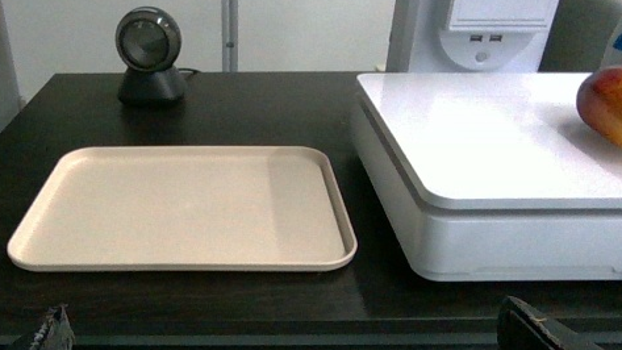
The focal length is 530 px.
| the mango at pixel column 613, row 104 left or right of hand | right |
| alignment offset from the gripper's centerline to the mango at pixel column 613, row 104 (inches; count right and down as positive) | [11.6, 3.2] |
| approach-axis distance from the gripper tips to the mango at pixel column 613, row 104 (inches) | 12.6 |
